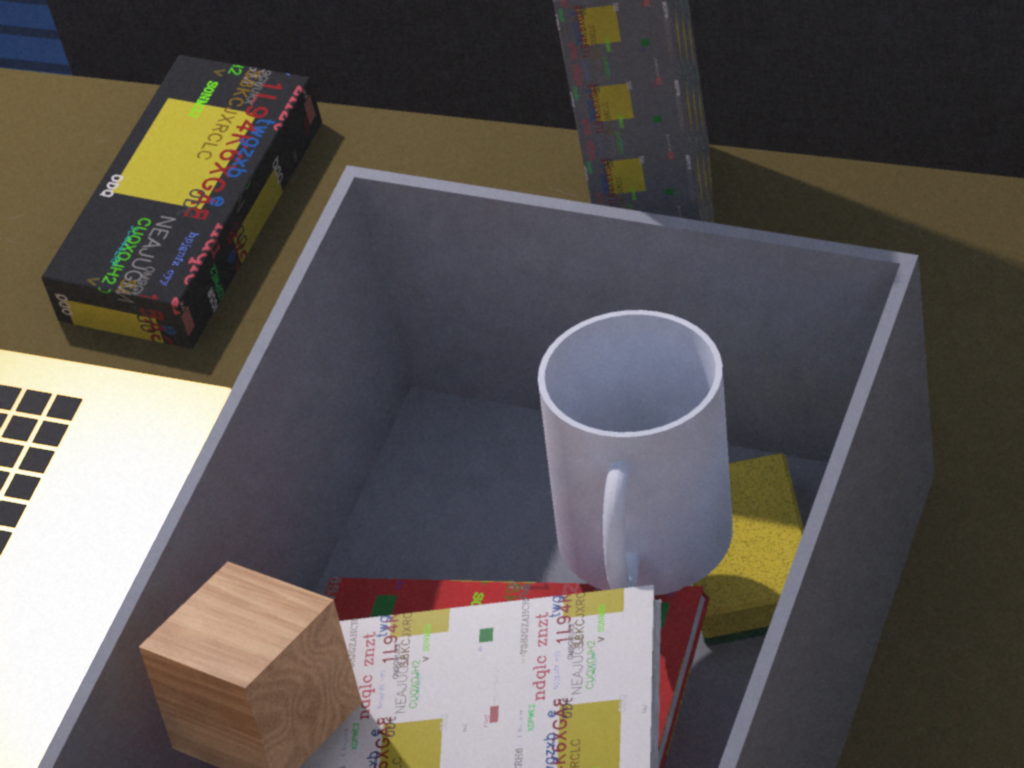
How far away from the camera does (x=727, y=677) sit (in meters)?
1.546

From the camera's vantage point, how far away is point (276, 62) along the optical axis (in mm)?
2221

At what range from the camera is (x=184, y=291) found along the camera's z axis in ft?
5.657

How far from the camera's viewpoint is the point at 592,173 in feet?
5.093

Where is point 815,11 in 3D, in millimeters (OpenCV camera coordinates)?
(199, -244, 2026)

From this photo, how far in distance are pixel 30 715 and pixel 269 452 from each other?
19.2 cm

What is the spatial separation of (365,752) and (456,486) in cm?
27.6

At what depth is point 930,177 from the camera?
1749 mm

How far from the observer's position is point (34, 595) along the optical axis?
1.634m

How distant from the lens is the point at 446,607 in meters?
1.541

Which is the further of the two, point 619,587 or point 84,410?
point 84,410

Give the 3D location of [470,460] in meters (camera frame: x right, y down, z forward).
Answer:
(-0.022, 0.041, 1.661)

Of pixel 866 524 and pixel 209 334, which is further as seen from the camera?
pixel 209 334

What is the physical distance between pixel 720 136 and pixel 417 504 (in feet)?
1.917

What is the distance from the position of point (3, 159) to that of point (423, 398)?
0.345 meters

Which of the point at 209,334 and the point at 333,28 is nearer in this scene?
the point at 209,334

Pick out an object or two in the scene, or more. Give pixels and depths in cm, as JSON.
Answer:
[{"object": "cube", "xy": [251, 672], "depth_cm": 135.1}, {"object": "mug", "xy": [640, 478], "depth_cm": 142.7}]

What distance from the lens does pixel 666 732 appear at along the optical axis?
1.449 metres
